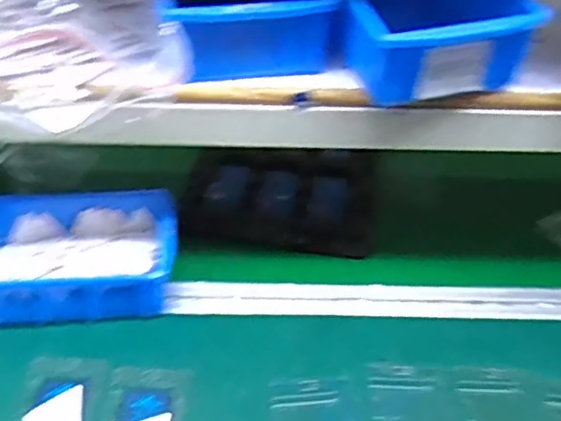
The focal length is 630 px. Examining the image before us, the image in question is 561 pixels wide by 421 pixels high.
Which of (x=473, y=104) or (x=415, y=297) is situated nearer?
(x=473, y=104)

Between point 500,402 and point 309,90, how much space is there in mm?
318

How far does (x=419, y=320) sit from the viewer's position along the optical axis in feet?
2.054

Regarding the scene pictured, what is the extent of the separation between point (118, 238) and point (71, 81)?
21.7 cm

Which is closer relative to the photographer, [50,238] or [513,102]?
[513,102]

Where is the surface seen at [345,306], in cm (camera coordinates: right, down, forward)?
(6.6, 9.7, 63.9)

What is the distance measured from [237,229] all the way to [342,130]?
209mm

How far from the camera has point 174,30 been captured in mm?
469

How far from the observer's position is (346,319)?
62.1 cm

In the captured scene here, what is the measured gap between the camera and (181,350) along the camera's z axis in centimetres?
57.7

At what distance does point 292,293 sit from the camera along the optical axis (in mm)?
652

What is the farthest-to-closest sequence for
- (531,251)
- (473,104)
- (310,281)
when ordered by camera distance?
(531,251), (310,281), (473,104)

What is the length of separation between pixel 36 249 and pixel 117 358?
0.165m

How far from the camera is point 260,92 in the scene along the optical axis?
1.703ft

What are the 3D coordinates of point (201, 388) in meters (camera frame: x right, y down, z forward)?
(-0.069, 0.157, 0.547)

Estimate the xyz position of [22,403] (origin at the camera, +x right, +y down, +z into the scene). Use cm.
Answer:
(-22.4, 16.8, 53.7)

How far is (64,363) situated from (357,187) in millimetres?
389

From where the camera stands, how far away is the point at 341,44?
0.524 m

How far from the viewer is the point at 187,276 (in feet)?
2.227

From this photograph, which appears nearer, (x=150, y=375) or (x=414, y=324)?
(x=150, y=375)

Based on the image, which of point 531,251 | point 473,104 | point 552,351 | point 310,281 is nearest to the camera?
point 473,104

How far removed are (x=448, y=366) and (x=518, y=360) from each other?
6.8 centimetres

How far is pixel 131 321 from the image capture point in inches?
23.99
